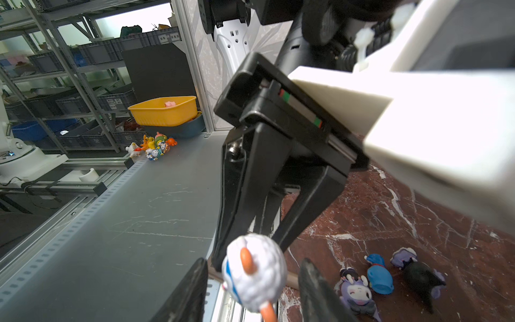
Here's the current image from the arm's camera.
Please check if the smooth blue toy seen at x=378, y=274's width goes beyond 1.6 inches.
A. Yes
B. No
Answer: B. No
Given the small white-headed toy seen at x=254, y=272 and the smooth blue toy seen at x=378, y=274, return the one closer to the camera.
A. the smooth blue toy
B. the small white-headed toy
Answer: B. the small white-headed toy
